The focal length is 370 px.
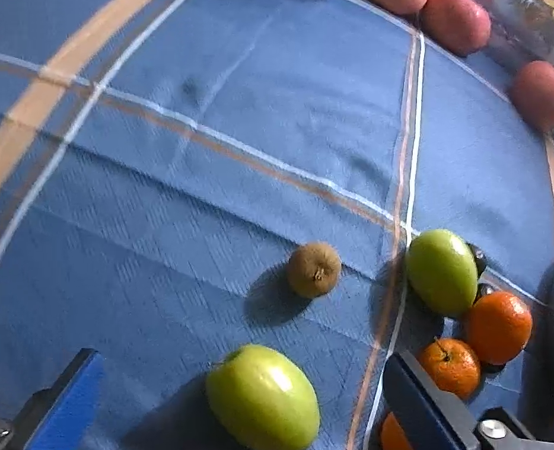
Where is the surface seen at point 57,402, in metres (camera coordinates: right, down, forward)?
(-0.055, 0.045, 0.072)

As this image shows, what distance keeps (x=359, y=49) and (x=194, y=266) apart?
0.221 metres

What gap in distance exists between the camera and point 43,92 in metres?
0.171

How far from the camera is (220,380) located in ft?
0.410

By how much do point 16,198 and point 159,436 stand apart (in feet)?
0.434

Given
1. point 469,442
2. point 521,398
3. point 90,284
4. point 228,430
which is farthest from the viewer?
point 521,398

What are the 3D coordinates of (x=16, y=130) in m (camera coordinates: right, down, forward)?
(-0.141, -0.055, 0.157)

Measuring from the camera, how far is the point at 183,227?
169mm

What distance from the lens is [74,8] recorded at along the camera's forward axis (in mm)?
201

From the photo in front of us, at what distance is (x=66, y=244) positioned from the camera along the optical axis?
0.148 metres

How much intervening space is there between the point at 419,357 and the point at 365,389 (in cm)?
3.7

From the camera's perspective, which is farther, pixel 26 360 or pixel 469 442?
pixel 26 360

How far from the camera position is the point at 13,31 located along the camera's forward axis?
17.9 centimetres

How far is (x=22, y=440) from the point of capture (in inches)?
2.17

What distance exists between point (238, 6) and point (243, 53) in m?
0.058

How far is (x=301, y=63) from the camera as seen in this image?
0.783 ft

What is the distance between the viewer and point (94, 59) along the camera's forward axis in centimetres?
18.9

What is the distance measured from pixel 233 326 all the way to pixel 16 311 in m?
0.101

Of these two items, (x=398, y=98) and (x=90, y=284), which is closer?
(x=90, y=284)

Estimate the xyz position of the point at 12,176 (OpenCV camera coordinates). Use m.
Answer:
(-0.133, -0.027, 0.149)

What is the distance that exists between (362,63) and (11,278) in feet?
0.903

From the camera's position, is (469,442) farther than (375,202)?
No

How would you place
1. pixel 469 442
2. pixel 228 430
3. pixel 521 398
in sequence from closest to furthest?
pixel 469 442 → pixel 228 430 → pixel 521 398
